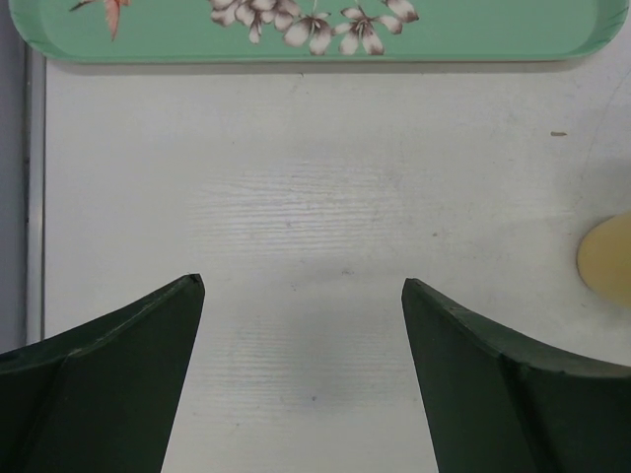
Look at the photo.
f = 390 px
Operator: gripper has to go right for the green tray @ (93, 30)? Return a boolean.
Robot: False
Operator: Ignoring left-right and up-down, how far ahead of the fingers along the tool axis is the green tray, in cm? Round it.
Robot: 22 cm
